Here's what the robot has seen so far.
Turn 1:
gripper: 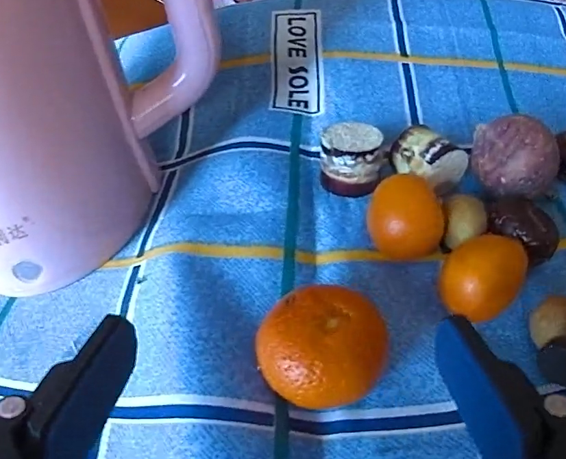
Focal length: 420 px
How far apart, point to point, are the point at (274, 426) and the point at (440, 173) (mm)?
146
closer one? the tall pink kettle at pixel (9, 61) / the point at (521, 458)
point at (521, 458)
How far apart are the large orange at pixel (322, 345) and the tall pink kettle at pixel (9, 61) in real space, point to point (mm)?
162
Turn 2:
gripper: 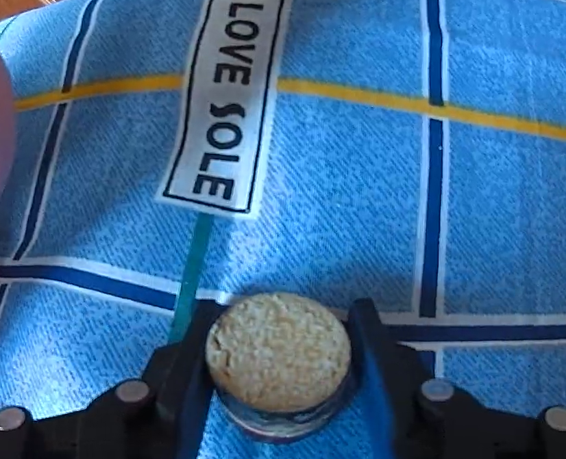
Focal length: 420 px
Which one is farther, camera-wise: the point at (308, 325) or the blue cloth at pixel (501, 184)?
blue cloth at pixel (501, 184)
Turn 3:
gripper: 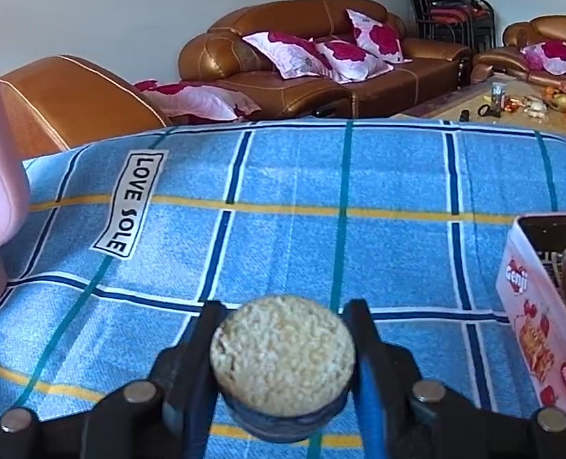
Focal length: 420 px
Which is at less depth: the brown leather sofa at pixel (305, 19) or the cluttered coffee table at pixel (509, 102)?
cluttered coffee table
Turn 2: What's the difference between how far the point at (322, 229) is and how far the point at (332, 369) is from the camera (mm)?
45
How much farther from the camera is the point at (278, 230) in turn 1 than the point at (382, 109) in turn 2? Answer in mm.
62
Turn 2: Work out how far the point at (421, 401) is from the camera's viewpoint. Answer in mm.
78
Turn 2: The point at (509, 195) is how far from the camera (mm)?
139
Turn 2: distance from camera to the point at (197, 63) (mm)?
150
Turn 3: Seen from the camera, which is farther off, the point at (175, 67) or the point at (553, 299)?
point at (175, 67)
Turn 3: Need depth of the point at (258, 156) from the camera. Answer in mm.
311
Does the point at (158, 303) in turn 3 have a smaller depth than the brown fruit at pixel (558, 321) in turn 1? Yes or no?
no
